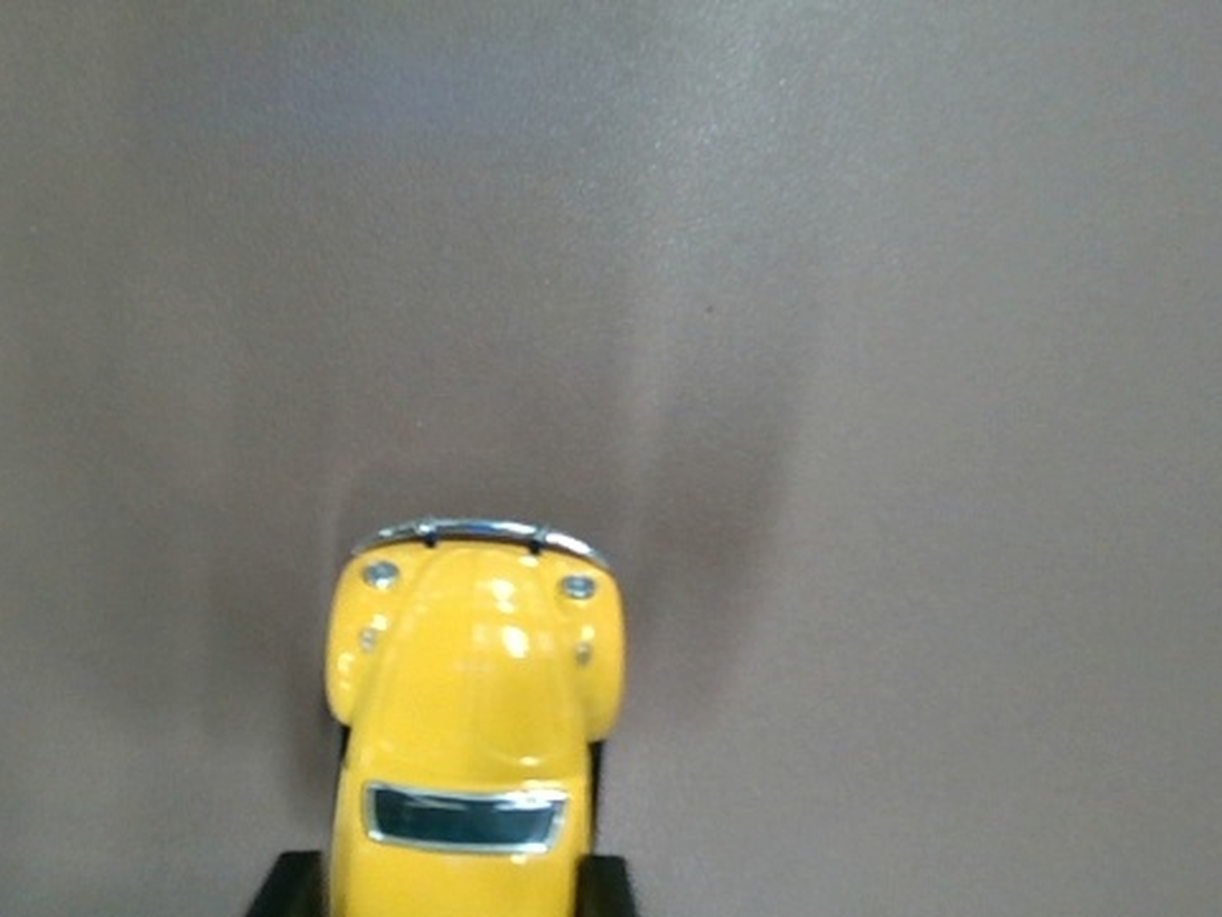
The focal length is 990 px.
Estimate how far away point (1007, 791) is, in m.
0.18
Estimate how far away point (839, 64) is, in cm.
15.8
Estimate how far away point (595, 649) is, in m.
0.15
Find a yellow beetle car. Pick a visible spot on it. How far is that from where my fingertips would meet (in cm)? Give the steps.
Where the fingertips would meet: at (454, 910), depth ≈ 16.4 cm
Yellow beetle car: at (476, 638), depth ≈ 14.7 cm
Forward = object depth - fingertip depth = 14.7 - 16.4 = -1.7 cm
Right of the fingertips ≈ 0.4 cm
Down from the fingertips ≈ -4.7 cm
Total distance = √(forward² + right² + down²) = √((-1.7)² + 0.4² + (-4.7)²) = 5.0 cm
